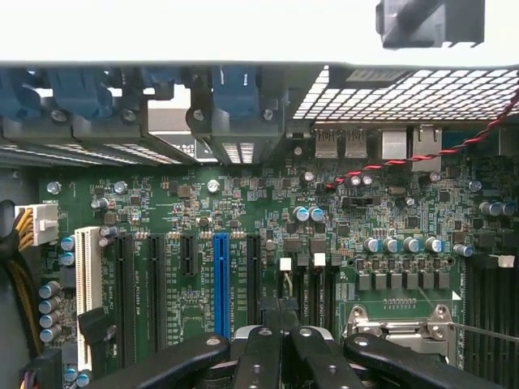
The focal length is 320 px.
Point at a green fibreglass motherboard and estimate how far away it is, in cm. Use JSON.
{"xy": [179, 223], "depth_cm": 20.5}
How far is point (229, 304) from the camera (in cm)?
20.4
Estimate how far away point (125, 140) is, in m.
0.10
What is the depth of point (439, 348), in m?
0.21
